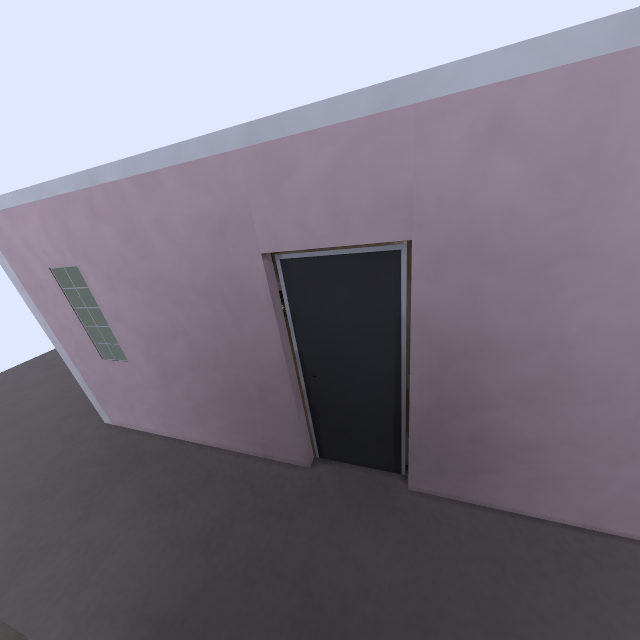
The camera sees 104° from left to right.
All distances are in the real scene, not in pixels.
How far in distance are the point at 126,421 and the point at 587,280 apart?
14.713 ft

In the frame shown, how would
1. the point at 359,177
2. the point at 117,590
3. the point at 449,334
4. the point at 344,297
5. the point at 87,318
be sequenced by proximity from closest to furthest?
the point at 359,177
the point at 449,334
the point at 344,297
the point at 117,590
the point at 87,318

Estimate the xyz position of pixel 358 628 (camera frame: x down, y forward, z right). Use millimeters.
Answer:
(1822, 1484, 227)

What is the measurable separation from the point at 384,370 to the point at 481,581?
1.42 meters

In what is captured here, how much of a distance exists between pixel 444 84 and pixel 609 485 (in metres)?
2.42

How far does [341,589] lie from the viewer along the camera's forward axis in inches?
64.69

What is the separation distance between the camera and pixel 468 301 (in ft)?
4.40

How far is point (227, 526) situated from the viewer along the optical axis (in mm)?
2071

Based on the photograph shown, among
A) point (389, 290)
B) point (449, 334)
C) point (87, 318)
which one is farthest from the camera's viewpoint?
point (87, 318)

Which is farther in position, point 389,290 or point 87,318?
point 87,318

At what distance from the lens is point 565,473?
1615 mm

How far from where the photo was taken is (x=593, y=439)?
146.2 cm

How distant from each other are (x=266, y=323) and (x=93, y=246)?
5.157ft

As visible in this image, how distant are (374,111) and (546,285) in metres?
1.14

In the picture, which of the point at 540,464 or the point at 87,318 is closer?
the point at 540,464

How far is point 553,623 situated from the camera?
4.611ft

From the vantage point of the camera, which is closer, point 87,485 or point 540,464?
point 540,464

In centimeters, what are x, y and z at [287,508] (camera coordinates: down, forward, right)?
(160.1, 213.4, -27.6)

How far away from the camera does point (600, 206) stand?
3.377 feet

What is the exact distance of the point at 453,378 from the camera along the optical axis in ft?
5.13

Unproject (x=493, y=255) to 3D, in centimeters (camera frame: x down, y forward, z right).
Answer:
(-31.2, 121.7, 84.0)

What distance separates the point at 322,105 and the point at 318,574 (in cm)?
279.9

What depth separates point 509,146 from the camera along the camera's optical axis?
1034 millimetres
